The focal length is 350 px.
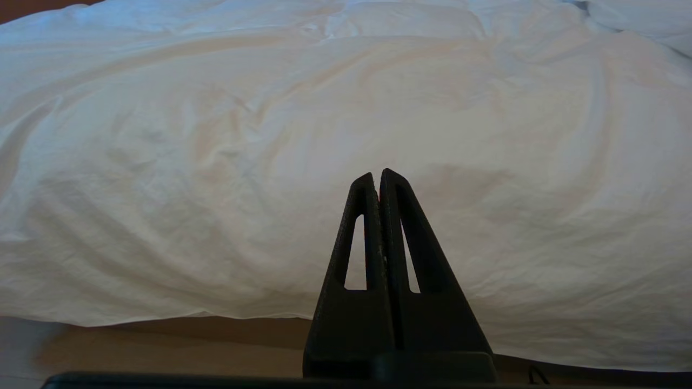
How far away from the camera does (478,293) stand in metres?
0.353

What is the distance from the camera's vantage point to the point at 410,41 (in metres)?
0.595

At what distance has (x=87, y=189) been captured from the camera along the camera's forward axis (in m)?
0.402

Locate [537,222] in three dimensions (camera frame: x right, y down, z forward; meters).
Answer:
(0.182, 0.021, 0.339)

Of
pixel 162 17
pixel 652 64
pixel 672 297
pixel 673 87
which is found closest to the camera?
pixel 672 297

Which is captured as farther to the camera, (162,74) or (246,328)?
(246,328)

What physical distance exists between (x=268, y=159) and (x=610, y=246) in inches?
13.72

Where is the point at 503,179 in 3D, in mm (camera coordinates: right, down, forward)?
(153, -21, 346)

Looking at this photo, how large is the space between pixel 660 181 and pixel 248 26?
698 mm

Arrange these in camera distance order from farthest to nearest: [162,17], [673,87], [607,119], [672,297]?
[162,17], [673,87], [607,119], [672,297]

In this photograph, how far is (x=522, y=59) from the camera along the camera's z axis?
0.499 meters

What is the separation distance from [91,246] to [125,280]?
0.188 feet

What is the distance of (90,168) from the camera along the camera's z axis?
0.404 m

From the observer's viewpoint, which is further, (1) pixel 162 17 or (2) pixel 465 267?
(1) pixel 162 17

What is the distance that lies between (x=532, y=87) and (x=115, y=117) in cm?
50.3

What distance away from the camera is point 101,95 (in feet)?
1.479

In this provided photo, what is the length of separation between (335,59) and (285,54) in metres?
0.089

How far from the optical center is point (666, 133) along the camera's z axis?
35.3cm

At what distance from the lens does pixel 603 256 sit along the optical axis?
1.088 ft

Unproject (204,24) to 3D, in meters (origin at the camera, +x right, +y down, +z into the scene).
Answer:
(-0.290, -0.358, 0.708)

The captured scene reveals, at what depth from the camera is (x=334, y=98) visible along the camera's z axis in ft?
1.438

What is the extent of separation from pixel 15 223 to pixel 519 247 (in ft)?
1.845

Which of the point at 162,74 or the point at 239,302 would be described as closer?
the point at 239,302
